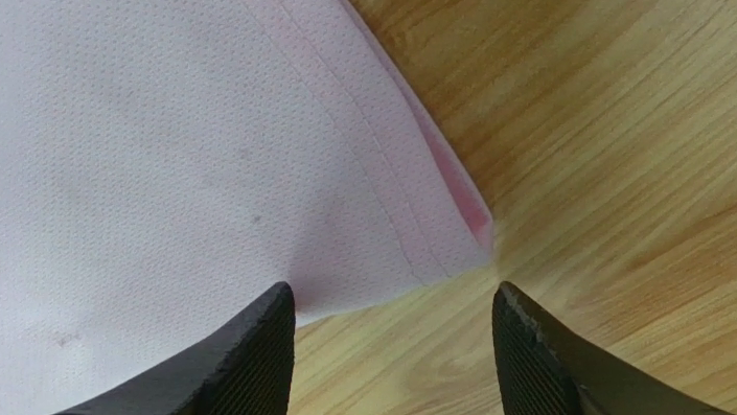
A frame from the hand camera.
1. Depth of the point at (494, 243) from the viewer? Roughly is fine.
150 mm
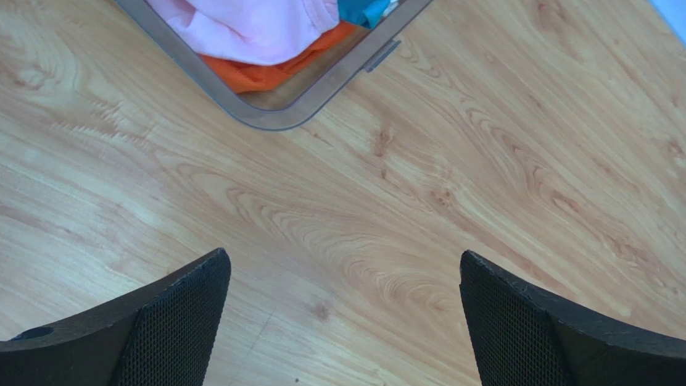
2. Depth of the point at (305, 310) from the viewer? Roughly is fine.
352 mm
